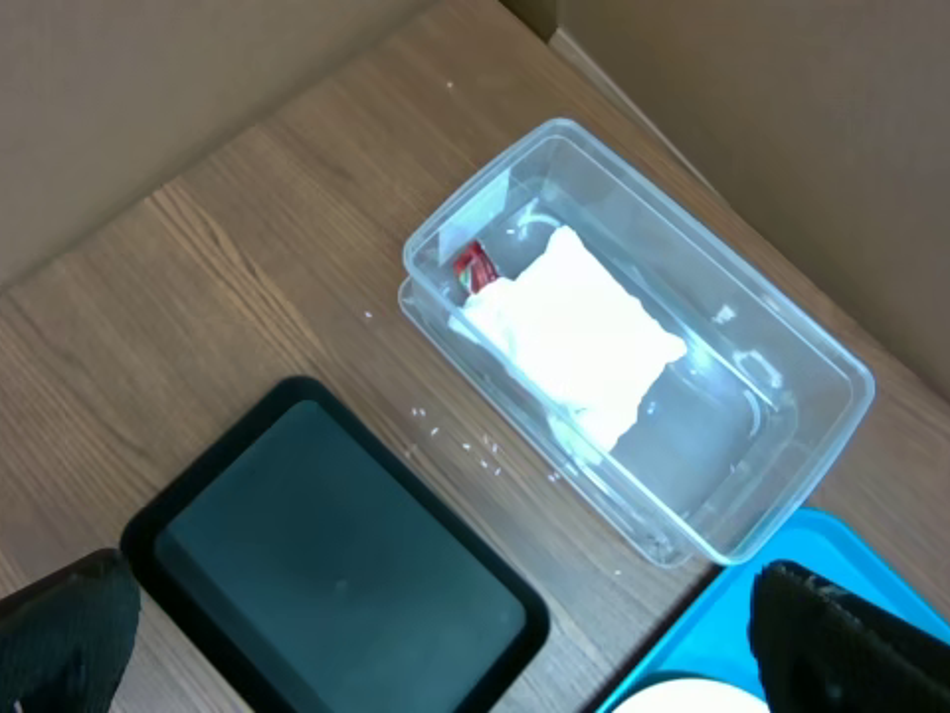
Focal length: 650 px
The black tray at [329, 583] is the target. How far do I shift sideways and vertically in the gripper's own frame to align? Left by 8.9 cm, down by 29.1 cm.
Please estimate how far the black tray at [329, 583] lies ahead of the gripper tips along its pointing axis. ~28.8 cm.
